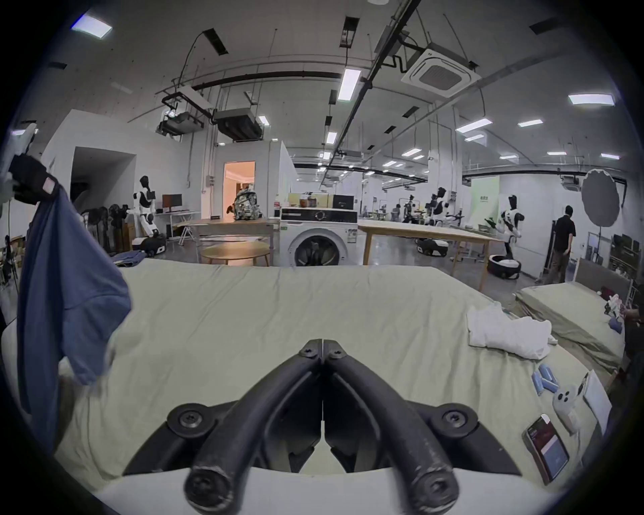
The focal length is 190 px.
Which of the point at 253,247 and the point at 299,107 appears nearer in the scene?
the point at 253,247

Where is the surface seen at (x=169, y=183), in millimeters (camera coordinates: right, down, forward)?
(-4486, -2174, 4182)

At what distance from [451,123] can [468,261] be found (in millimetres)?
5152

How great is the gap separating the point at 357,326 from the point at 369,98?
7.799 metres

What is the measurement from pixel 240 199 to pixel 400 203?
677.7cm

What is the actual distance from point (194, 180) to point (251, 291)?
614.3cm

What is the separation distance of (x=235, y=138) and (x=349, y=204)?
16.251ft

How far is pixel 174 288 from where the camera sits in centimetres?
56.9

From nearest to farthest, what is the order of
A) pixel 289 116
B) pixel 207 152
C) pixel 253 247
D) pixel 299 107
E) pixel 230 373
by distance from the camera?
pixel 230 373 < pixel 253 247 < pixel 207 152 < pixel 299 107 < pixel 289 116

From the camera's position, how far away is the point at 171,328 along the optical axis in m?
0.368

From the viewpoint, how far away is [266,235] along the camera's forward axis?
61.40 inches

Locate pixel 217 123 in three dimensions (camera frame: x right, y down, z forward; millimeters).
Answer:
(-2897, -3723, 3937)

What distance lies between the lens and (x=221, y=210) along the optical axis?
5859 mm

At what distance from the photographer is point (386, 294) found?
25.61 inches

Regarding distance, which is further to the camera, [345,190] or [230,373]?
[345,190]

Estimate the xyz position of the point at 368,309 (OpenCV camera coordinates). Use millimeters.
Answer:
(140, 156, 550)

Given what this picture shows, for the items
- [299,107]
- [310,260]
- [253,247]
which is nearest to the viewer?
[310,260]

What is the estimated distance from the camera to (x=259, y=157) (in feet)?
18.201

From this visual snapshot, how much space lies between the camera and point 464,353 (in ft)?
1.081

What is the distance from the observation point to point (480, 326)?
38.2cm

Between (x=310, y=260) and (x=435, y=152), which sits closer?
(x=310, y=260)

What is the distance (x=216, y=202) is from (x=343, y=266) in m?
6.400

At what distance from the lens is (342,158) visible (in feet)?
24.271
